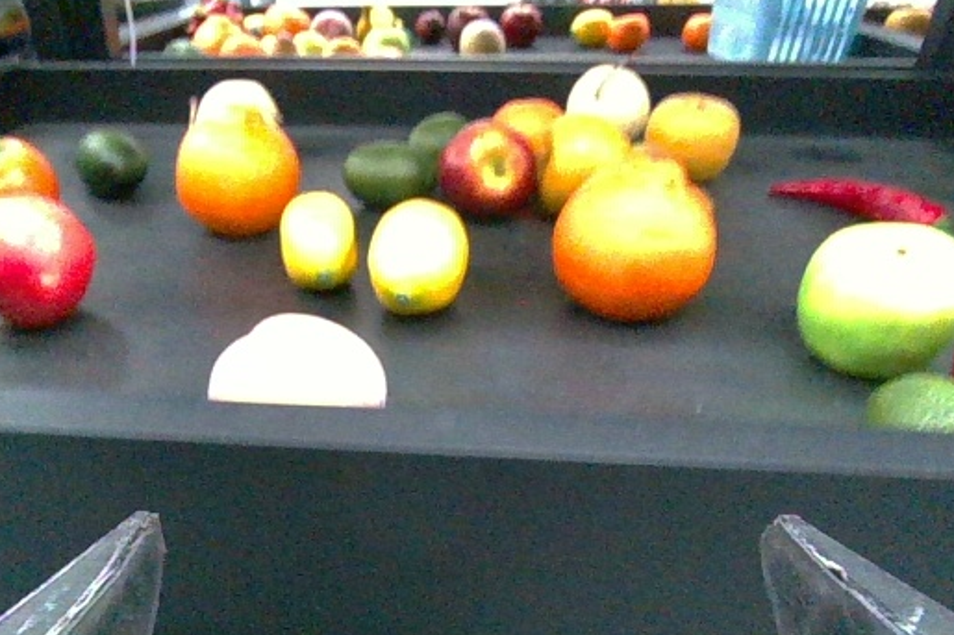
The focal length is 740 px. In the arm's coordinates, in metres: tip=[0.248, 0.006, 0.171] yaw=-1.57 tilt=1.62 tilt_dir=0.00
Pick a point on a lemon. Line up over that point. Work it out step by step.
Lemon: at (419, 252)
Where the gripper would land: below the image
Offset right in the image ≈ 0.003 m
Offset up in the image ≈ 0.365 m
Image right, in the arm's axes = (cos(yaw), sin(yaw)) = (cos(-1.57), sin(-1.57)) = (0.001, -1.000)
Image up, in the arm's axes = (-sin(yaw), cos(yaw)) = (1.000, 0.001)
Move = offset right · image right + offset up · image up = 0.003 · (0.001, -1.000) + 0.365 · (1.000, 0.001) = (0.365, -0.003) m
New position = tip + move = (0.248, 0.006) + (0.365, -0.003) = (0.613, 0.003) m
Length of the move = √(0.365² + (-0.003)²) = 0.365 m
Lined up before moving (within 0.02 m)? 0.365 ≥ 0.02, so no
